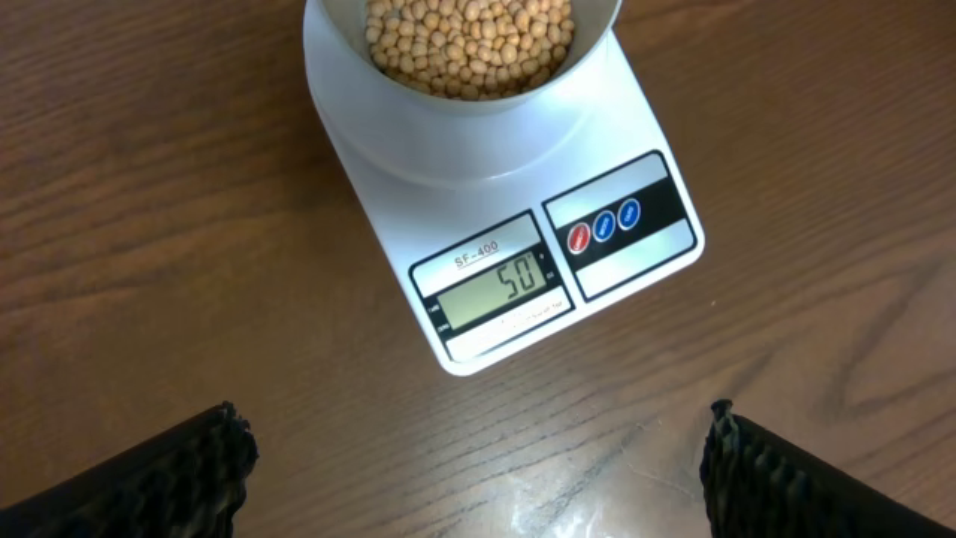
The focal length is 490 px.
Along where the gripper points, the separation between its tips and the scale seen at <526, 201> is 16 cm.
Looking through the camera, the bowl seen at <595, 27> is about 19 cm away.
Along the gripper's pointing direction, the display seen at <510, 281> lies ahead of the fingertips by 14 cm.
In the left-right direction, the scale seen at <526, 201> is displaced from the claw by 2 cm to the right.
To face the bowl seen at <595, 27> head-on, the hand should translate 5 cm to the right and 7 cm up.
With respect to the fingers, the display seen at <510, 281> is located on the right.
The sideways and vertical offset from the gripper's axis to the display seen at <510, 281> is 1 cm to the right and 4 cm down.
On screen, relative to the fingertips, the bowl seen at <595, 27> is higher.
